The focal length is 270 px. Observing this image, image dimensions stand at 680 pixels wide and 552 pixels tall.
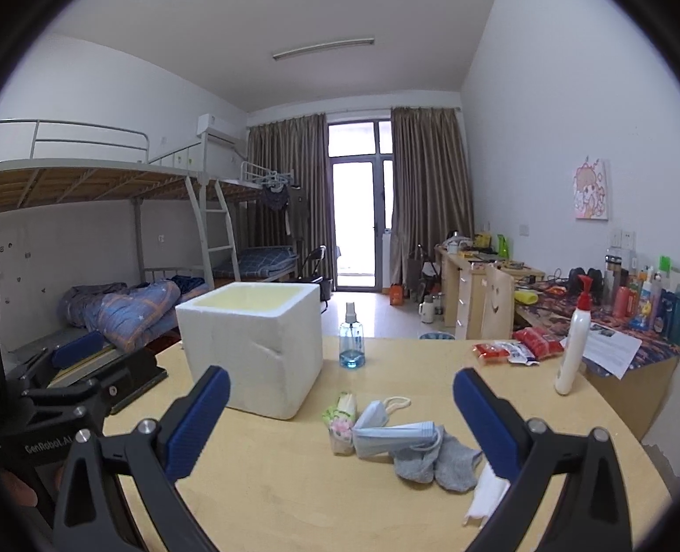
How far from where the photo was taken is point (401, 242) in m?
3.575

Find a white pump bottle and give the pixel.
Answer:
(571, 357)

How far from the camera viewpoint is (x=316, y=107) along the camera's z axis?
358.8cm

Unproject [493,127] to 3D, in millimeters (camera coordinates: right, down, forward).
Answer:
(1546, -1536, 2108)

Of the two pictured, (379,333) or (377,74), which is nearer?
(379,333)

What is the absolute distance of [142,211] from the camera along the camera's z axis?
86.18 inches

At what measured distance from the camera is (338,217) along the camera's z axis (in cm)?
393.8

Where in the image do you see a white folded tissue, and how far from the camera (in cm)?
[488,493], 16.1 cm

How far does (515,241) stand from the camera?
76.57 inches

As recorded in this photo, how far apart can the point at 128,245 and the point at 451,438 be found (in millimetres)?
2878

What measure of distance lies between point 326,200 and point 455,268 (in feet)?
7.039

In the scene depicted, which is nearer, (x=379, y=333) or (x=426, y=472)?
(x=426, y=472)

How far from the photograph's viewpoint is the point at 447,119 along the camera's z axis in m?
3.151

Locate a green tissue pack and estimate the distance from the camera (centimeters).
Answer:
(342, 425), 28.4 centimeters

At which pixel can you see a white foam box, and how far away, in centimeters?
(253, 343), 31.5 centimeters

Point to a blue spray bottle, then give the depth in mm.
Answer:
[352,339], 477 mm

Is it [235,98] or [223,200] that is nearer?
[223,200]

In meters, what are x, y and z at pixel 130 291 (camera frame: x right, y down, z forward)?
(-1.694, 0.098, 1.695)

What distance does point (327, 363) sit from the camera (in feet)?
1.663

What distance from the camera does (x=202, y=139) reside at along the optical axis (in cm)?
177.8

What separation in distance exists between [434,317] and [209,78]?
4101mm

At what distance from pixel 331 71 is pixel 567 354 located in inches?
149.83
